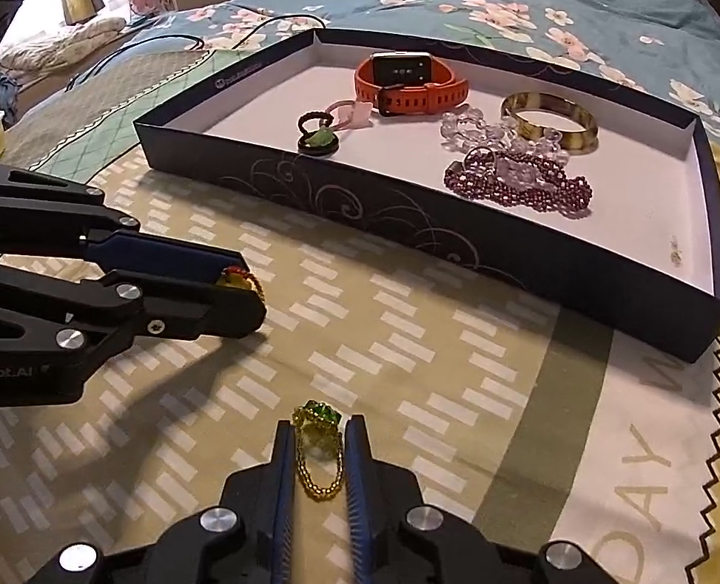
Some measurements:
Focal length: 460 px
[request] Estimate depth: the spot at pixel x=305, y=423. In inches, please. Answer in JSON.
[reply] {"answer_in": 5.0}
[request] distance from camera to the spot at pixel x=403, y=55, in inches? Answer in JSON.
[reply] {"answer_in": 11.0}
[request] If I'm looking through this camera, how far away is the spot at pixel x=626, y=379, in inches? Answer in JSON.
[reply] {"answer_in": 5.3}
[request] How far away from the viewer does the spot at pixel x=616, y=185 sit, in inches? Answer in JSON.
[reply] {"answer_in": 8.3}
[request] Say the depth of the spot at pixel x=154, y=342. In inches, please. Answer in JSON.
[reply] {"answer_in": 6.2}
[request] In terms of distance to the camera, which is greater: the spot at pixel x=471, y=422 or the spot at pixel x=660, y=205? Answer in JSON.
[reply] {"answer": "spot at pixel x=660, y=205"}
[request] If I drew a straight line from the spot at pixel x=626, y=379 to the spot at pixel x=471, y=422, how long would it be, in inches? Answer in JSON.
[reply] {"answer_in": 2.3}
